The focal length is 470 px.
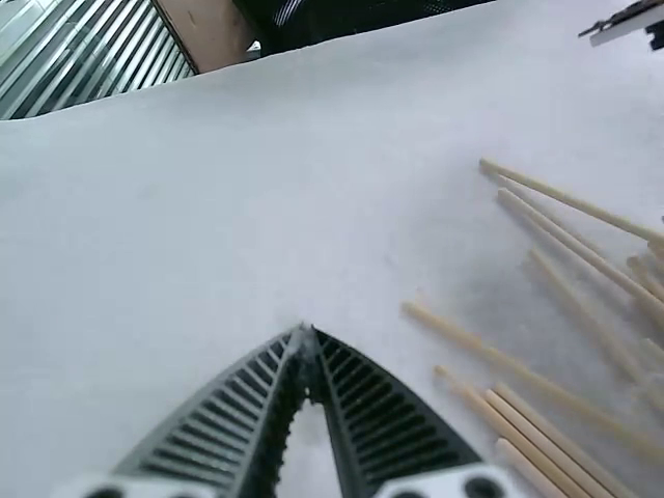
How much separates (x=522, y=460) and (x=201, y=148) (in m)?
0.315

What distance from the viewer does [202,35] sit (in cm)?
109.0

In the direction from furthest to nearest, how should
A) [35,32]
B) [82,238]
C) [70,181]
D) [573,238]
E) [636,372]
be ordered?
[35,32]
[70,181]
[82,238]
[573,238]
[636,372]

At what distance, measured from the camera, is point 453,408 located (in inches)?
7.78

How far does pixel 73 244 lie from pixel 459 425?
0.299 m

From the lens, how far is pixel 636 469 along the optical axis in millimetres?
167

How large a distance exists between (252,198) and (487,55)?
204mm

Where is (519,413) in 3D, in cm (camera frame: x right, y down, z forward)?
(7.4, 6.5, 18.8)

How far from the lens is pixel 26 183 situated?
0.426 metres

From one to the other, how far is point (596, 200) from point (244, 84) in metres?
0.311

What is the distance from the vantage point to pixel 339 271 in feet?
0.857

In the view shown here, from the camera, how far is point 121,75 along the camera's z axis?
862 mm

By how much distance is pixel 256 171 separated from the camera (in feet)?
1.119

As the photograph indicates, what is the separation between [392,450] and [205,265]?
0.232m

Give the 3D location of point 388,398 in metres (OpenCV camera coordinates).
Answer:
(0.011, 0.031, 0.096)

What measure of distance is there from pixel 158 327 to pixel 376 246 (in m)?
0.135

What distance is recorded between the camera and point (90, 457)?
0.232m

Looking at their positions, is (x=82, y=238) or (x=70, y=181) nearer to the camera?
(x=82, y=238)

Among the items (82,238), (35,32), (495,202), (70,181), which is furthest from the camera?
(35,32)

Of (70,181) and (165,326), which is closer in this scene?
(165,326)

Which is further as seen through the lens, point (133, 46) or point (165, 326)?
point (133, 46)

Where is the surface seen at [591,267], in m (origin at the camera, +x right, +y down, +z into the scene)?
(0.121, 0.008, 0.220)

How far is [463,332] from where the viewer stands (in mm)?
217
